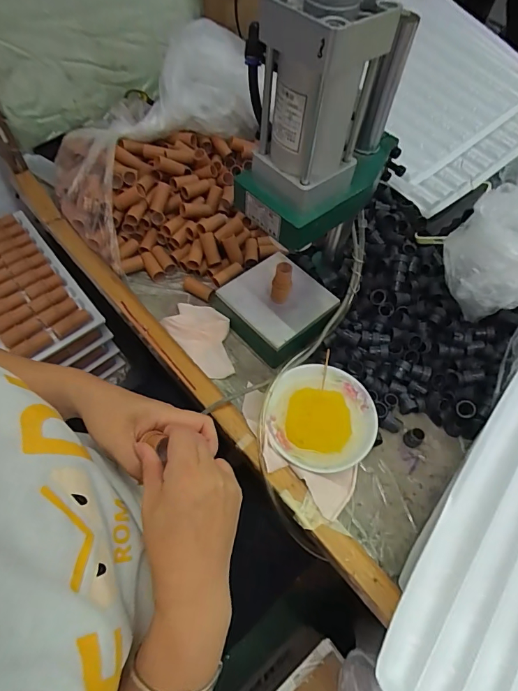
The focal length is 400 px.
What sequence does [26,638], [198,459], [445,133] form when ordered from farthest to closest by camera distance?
[445,133], [198,459], [26,638]

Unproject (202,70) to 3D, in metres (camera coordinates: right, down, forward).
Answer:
(-0.091, -0.437, 0.632)

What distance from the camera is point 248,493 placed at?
509 mm

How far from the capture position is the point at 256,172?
15.04 inches

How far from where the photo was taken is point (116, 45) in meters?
0.694

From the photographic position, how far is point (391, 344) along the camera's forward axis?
52.8cm

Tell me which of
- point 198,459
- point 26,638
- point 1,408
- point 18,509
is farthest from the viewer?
point 198,459

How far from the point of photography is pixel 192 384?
19.45 inches

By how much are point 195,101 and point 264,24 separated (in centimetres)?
40.1

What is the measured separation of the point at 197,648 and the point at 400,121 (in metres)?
0.760

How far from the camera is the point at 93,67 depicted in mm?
692

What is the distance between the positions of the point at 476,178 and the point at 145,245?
53.9 centimetres

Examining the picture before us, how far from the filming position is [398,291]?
0.562 m

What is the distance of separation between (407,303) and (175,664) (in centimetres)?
47.5

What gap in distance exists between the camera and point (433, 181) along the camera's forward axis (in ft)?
2.078

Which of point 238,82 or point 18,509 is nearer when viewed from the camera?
point 18,509

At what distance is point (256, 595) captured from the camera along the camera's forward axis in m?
0.509

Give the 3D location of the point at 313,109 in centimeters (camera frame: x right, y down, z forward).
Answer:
(4.2, -17.9, 30.2)

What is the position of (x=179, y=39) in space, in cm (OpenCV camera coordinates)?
(-12.2, -46.7, 60.5)

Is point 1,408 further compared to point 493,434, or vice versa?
point 493,434

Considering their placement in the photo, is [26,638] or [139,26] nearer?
[26,638]

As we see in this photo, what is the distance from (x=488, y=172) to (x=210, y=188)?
45.0cm

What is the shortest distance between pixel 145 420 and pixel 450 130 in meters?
0.661
